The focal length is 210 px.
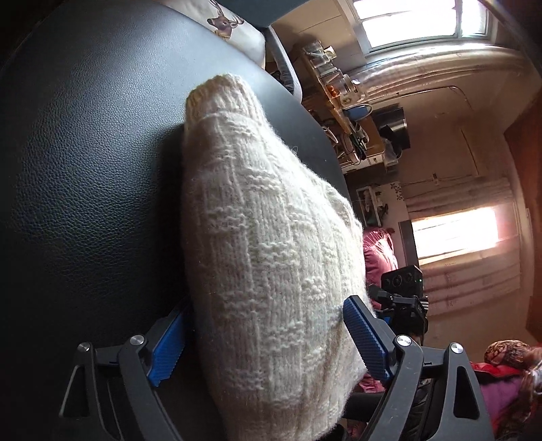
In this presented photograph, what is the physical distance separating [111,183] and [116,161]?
0.017 meters

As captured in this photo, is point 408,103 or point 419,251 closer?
point 408,103

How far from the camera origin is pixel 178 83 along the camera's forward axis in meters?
0.158

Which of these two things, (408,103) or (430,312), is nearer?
(408,103)

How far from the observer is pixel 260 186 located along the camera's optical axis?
104 mm

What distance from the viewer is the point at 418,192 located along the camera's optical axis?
7.095ft

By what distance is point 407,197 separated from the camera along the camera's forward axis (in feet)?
7.383

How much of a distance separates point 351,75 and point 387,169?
5.164 feet

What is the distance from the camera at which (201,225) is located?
98 mm

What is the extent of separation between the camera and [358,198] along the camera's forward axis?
7.965ft

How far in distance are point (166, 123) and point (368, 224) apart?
260.6 centimetres

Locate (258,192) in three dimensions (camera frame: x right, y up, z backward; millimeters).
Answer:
(-6, 22, -103)

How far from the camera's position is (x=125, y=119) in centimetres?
11.2

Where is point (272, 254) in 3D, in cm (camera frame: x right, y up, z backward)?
(0.1, -0.9, -9.7)

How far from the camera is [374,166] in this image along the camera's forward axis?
234.5cm

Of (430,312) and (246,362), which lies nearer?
(246,362)

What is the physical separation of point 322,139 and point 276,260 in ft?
1.852
